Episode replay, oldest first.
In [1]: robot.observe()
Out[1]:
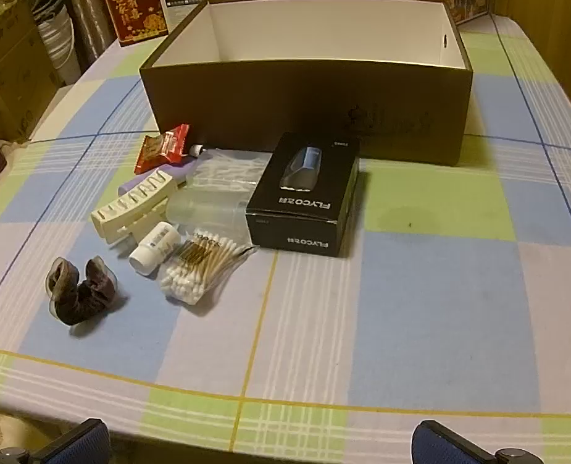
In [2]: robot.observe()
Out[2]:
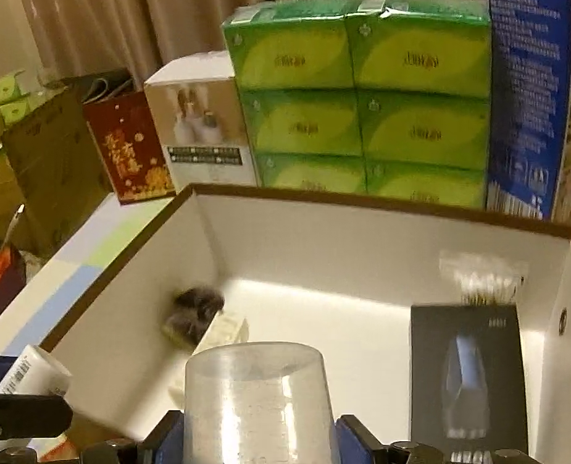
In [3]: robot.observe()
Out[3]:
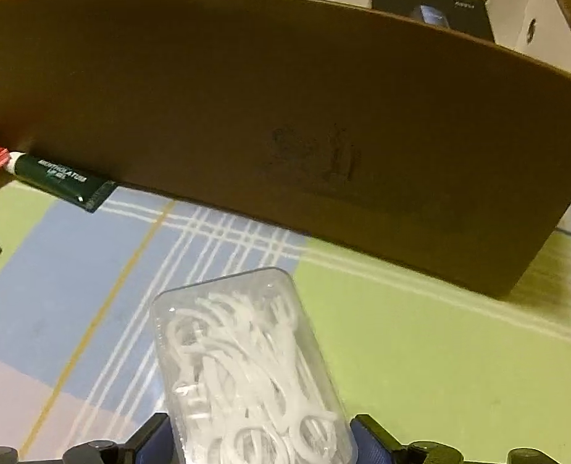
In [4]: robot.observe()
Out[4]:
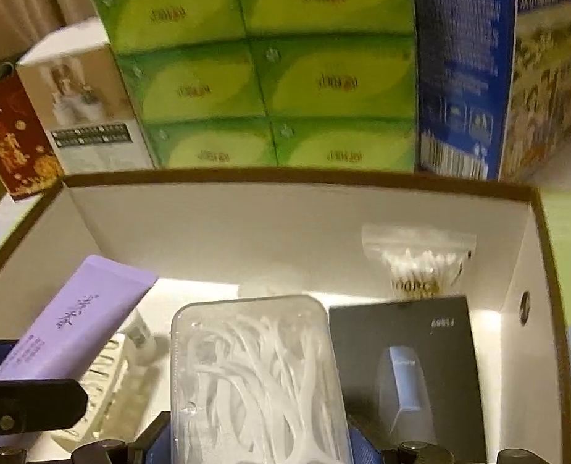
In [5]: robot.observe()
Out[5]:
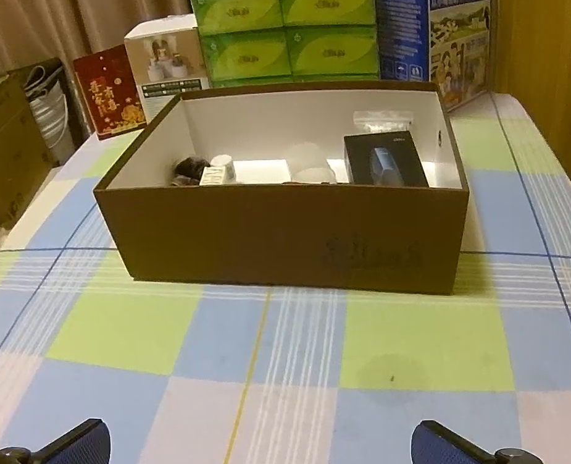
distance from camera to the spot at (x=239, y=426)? Roughly 33.1 cm
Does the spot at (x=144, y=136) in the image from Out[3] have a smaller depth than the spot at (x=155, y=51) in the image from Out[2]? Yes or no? Yes
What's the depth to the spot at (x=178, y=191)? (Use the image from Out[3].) Roughly 23.6 cm
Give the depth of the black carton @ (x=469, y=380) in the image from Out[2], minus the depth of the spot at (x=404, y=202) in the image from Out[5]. -9.1 cm
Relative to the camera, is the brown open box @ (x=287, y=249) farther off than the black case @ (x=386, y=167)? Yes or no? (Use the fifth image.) No
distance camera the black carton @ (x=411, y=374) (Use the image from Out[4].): Roughly 22.2 cm
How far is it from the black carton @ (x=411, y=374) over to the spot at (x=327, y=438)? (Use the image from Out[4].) Roughly 11.7 cm
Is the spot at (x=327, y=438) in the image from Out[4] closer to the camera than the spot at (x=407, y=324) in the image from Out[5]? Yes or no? Yes
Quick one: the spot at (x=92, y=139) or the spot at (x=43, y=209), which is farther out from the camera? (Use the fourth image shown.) The spot at (x=92, y=139)
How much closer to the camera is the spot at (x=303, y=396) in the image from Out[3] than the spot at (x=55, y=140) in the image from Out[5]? 144.0 cm
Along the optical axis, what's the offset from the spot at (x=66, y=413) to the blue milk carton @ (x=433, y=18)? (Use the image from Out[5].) Roughly 23.9 cm
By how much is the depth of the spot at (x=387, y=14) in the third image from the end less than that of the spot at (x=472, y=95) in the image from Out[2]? 27.1 cm
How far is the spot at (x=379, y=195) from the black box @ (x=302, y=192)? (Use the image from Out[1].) Roughly 9.6 cm
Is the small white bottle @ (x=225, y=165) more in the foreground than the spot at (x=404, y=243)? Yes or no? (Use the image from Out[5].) No
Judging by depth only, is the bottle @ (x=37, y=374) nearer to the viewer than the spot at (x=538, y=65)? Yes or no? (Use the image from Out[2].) Yes
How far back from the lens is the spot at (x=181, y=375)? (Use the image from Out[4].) Roughly 13.0 cm
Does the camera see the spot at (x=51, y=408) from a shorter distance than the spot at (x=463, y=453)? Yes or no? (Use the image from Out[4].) Yes
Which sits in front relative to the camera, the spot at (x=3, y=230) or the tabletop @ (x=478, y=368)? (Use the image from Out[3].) The tabletop @ (x=478, y=368)
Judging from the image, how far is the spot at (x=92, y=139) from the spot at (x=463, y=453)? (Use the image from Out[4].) Roughly 45.5 cm
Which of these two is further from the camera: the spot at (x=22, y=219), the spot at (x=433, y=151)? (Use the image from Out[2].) The spot at (x=22, y=219)
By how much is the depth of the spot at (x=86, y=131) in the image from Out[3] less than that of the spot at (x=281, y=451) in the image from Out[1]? 6.5 cm
